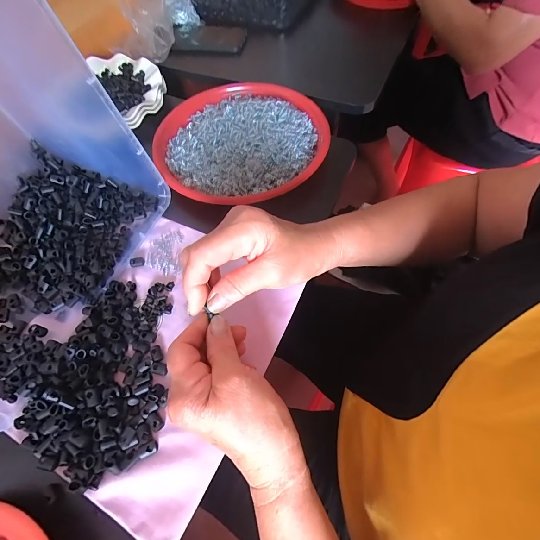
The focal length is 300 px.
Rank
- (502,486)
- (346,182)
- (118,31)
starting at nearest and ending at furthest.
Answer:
(502,486)
(118,31)
(346,182)

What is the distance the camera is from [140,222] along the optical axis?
0.374 metres

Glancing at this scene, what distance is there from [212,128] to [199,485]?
428mm

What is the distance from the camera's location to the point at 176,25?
60.2 cm

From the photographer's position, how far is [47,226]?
1.133 ft

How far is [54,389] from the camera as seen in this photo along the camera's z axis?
26.2 centimetres

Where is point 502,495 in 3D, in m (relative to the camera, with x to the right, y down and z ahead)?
(0.118, 0.114, 0.151)

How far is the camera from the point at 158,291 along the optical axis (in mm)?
328

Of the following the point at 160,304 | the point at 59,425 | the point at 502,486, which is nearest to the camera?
the point at 502,486

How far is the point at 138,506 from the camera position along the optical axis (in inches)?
9.41

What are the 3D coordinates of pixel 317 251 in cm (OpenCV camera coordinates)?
(3.9, -1.5, 24.6)

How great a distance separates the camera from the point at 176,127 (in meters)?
0.444

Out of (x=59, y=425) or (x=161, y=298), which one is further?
(x=161, y=298)

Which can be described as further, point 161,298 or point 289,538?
point 161,298

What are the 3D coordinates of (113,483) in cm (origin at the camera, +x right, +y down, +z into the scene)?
(-12.8, 17.5, 24.4)

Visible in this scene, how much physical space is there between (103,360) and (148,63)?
48.4 centimetres

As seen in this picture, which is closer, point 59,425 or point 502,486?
point 502,486

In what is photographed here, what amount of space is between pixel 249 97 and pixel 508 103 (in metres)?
0.559

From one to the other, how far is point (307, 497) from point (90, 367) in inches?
8.51

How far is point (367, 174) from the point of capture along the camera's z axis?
3.528 ft

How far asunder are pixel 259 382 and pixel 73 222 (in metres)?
0.300

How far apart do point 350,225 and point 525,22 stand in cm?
50.6

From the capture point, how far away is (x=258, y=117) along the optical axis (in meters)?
0.422
